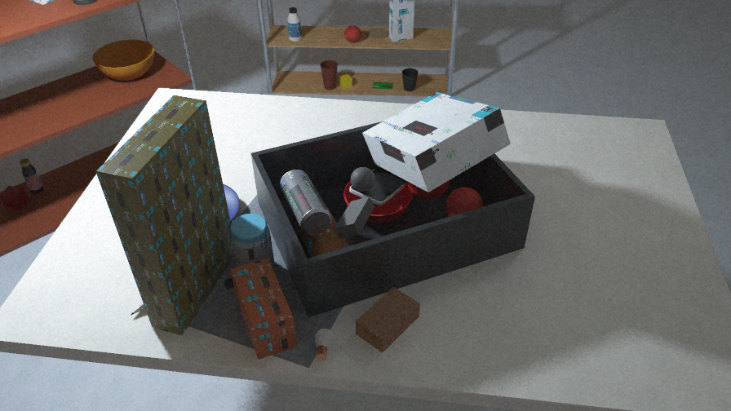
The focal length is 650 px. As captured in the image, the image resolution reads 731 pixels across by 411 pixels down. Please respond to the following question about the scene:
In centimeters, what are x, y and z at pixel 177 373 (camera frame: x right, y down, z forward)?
(-48.9, 43.8, 168.0)

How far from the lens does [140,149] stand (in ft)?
2.766

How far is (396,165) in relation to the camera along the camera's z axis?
1.105 metres

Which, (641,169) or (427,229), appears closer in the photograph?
(427,229)

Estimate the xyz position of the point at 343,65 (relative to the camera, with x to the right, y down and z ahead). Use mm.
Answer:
(-97, -626, 2891)

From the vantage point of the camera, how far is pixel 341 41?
2590 millimetres

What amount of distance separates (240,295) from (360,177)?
0.959ft

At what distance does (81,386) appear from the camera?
1656 millimetres

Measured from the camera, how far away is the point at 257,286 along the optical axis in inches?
38.65

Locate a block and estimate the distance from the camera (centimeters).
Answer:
(354,218), 106.1 centimeters

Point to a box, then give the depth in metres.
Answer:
(387, 319), 0.981 metres

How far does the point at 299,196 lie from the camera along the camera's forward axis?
1065mm

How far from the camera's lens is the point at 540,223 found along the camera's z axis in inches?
46.68

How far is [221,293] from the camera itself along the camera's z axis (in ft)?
3.497

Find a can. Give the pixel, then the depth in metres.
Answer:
(305, 202), 1.048 metres

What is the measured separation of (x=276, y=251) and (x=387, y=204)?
0.755ft

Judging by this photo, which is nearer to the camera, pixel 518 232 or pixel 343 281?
pixel 343 281

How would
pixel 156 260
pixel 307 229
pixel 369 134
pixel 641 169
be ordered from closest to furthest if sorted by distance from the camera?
pixel 156 260, pixel 307 229, pixel 369 134, pixel 641 169

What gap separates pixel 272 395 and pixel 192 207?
32.52 inches

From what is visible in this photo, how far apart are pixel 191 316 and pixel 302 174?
0.301m
